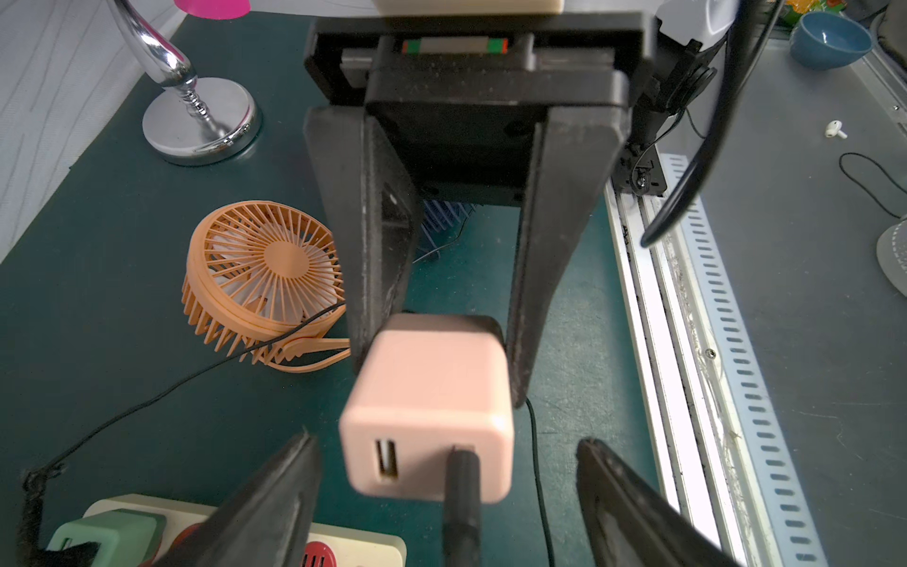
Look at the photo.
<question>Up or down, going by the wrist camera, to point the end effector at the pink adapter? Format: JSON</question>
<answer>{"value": "up"}</answer>
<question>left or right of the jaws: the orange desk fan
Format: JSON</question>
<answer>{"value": "left"}</answer>
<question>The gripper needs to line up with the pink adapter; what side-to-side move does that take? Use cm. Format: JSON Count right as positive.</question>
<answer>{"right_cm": -0.4}</answer>
